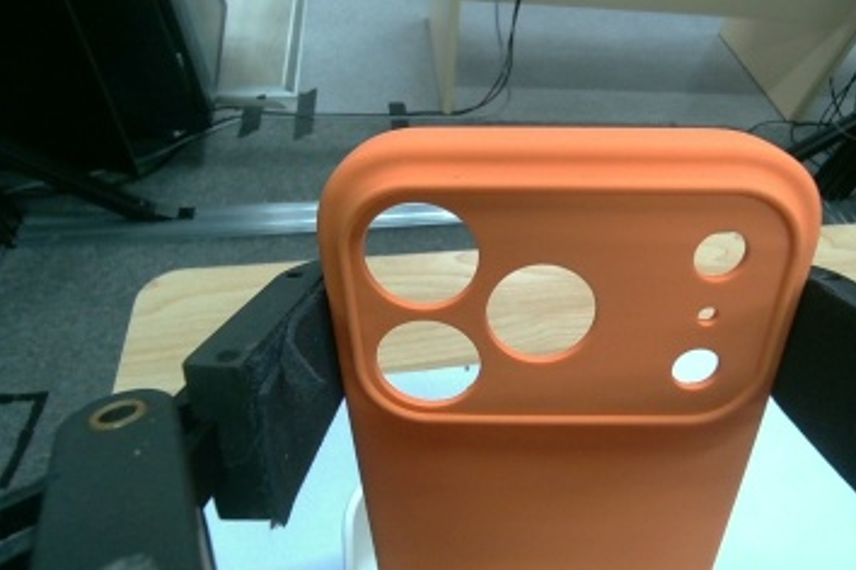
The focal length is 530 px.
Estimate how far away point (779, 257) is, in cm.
7.8
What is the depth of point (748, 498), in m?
0.28
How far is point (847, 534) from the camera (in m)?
0.28
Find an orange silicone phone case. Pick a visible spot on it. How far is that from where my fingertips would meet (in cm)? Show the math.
Where the fingertips would meet: at (545, 289), depth ≈ 11.2 cm
Orange silicone phone case: at (571, 467), depth ≈ 9.4 cm
Forward = object depth - fingertip depth = 9.4 - 11.2 = -1.8 cm
Right of the fingertips ≈ 0.3 cm
Down from the fingertips ≈ 3.2 cm
Distance = √(forward² + right² + down²) = √((-1.8)² + 0.3² + 3.2²) = 3.7 cm
